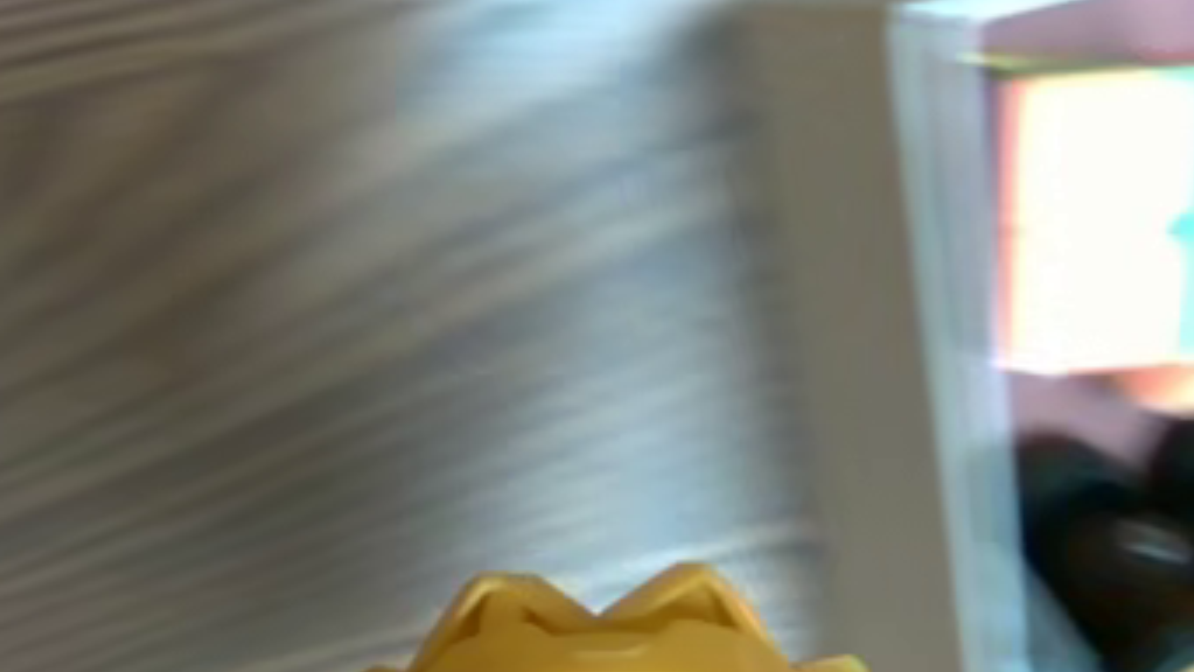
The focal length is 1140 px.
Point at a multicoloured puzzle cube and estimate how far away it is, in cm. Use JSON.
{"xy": [1174, 162], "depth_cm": 18.6}
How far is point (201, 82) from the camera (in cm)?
20.6
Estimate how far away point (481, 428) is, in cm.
23.4
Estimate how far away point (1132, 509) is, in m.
0.23
